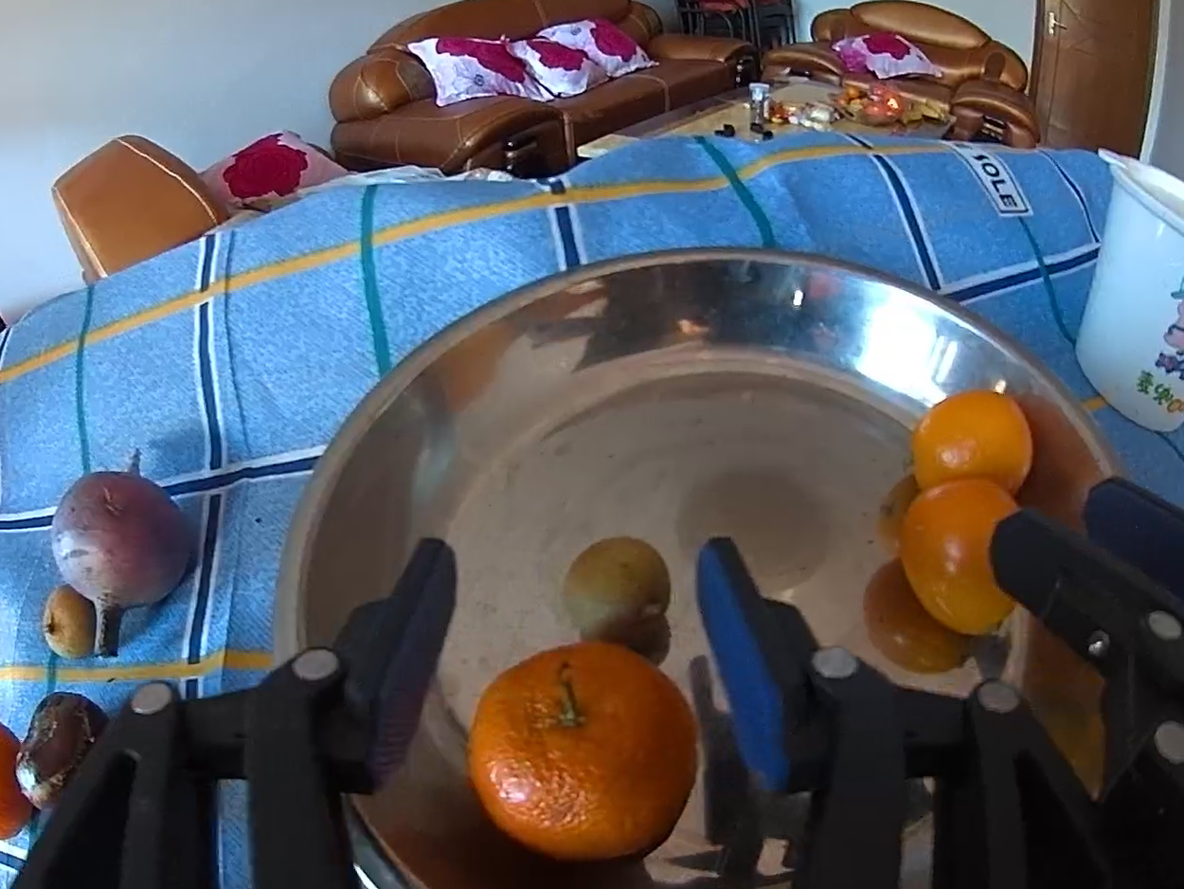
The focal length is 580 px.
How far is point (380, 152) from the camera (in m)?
1.952
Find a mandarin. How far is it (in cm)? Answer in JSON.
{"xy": [582, 748], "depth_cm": 9.1}
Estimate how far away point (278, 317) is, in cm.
20.8
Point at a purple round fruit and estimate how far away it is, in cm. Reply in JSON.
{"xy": [117, 539], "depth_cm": 13.6}
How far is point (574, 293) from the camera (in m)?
0.204
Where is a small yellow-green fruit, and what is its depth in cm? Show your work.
Position in the image: (618, 592)
Edges: (570, 615), (662, 558)
Size in the image = √((662 − 570)² + (615 − 558)²) = 108 px
True size ≈ 2.9 cm
Distance = focal length × true size ÷ size in the image = 580 × 2.9 ÷ 108 = 15.6 cm
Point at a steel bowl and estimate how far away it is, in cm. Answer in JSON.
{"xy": [686, 269], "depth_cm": 20.9}
